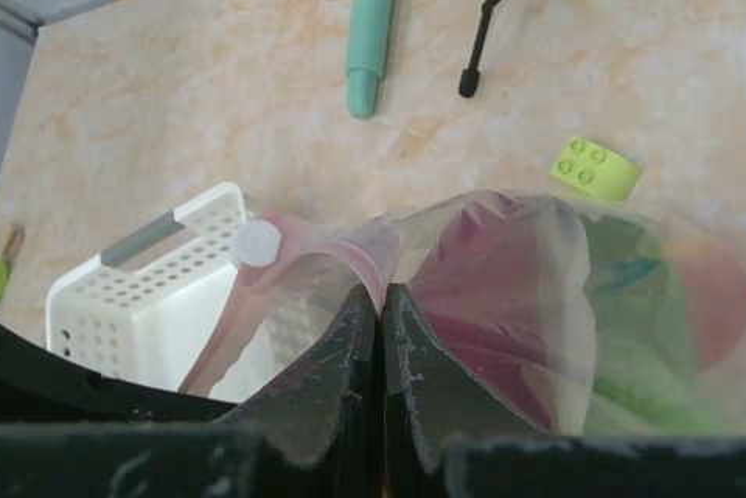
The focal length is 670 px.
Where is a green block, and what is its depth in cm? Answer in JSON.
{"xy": [594, 168], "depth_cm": 44.1}
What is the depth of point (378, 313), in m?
0.13
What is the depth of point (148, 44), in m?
0.75
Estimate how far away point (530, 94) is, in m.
0.50
